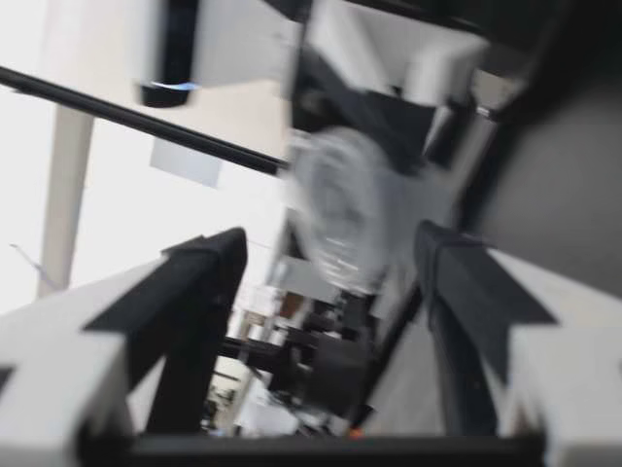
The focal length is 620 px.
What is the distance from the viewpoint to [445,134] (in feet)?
2.819

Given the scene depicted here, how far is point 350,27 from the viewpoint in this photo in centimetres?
19.9

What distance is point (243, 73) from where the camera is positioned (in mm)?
288

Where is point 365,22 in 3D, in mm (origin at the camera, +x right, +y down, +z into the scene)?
(19, -72, 202)

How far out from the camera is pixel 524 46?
0.573 meters

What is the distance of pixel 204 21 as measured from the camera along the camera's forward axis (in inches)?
10.93

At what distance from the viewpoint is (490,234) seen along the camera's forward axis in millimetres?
605

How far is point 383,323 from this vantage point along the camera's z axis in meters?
0.893

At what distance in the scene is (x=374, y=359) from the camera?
0.876m

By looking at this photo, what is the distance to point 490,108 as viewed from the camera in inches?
24.93
